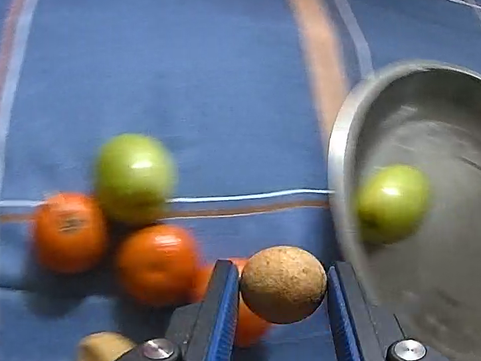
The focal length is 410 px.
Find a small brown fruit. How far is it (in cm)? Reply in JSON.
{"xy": [284, 280], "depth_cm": 11.4}
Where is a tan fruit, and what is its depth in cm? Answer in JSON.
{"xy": [99, 349], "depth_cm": 14.3}
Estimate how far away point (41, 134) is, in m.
0.193
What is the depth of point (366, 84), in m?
0.238
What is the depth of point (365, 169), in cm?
23.9
